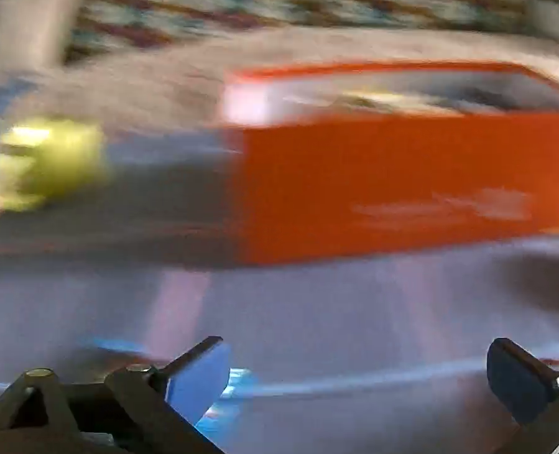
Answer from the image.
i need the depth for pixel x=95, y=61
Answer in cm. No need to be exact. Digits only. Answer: 127
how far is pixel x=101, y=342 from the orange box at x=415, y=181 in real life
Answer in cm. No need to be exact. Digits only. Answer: 23
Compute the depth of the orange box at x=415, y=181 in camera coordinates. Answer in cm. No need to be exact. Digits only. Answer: 30
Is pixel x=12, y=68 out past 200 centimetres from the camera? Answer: no
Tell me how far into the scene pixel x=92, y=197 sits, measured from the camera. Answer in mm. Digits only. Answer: 473
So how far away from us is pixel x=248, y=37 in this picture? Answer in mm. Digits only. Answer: 1229
